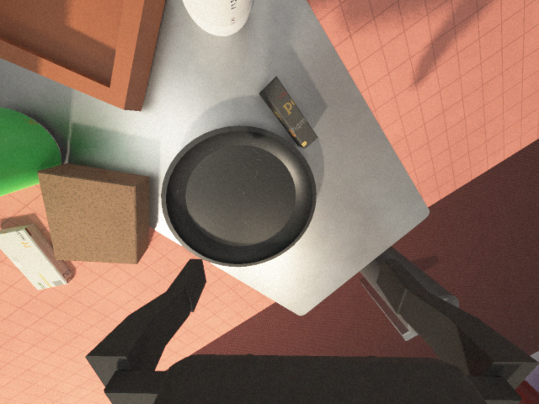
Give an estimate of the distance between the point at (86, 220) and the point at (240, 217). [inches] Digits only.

5

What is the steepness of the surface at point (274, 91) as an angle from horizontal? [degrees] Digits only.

0

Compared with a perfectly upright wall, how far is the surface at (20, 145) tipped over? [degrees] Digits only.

0

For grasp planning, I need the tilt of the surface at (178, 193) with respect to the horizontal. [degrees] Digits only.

39

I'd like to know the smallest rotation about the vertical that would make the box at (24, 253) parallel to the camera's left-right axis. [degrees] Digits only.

83

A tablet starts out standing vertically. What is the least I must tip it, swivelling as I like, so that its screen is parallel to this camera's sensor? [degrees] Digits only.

65

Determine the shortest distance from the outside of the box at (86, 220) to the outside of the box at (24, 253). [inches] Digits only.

1

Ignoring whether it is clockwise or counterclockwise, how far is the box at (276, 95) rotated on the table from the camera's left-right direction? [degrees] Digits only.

50

